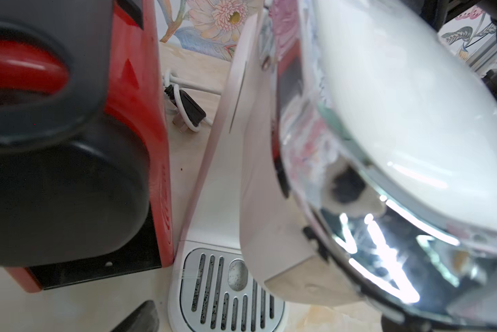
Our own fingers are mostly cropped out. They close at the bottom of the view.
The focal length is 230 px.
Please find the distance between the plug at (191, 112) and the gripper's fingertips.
28.5 cm
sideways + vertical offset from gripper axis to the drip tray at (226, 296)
Left 4.2 cm and down 9.9 cm
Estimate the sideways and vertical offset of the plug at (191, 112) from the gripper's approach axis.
Left 11.0 cm and up 2.3 cm
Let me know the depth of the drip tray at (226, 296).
21.7 cm
